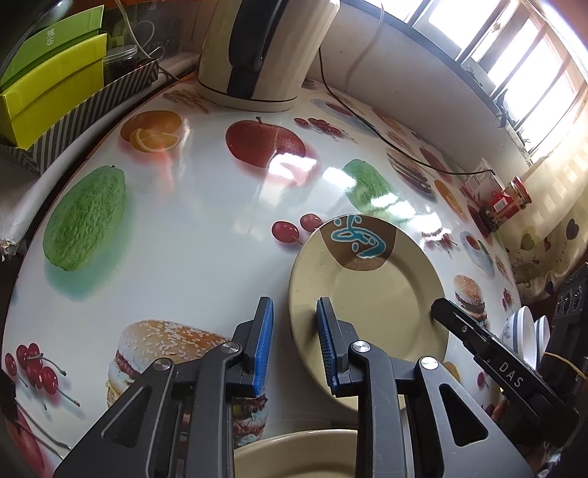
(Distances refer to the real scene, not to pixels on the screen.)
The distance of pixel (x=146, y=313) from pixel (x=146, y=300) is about 8 mm.
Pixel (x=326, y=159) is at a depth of 229 mm.
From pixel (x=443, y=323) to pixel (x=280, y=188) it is 176 mm.
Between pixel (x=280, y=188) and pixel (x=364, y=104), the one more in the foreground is pixel (x=280, y=188).
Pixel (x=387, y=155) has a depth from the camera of 296 mm.
